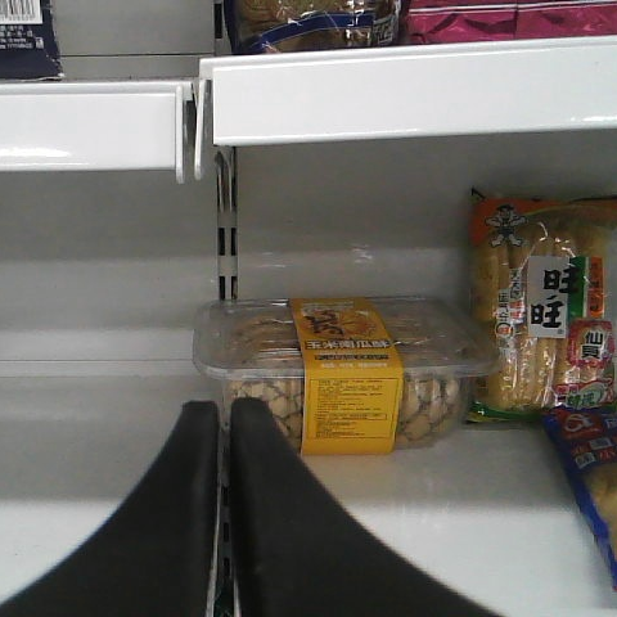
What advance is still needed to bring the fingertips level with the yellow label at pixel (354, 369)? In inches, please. 12.4 in
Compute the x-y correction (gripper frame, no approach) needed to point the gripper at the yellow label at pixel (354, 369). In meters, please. 0.102 m right, 0.157 m down
